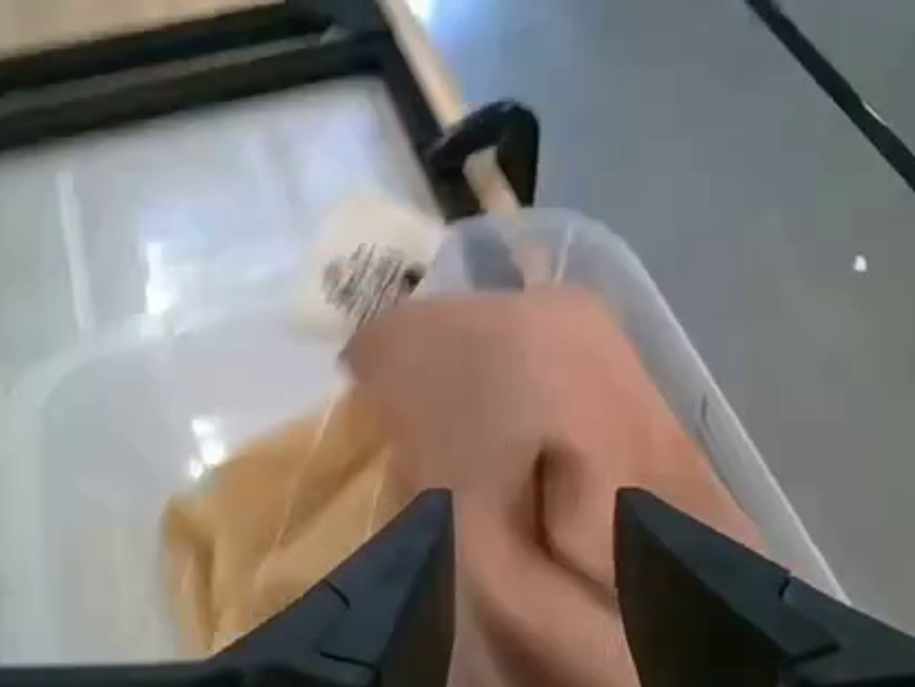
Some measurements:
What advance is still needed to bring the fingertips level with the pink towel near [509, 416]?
9.0 cm forward.
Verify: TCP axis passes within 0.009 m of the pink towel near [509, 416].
No
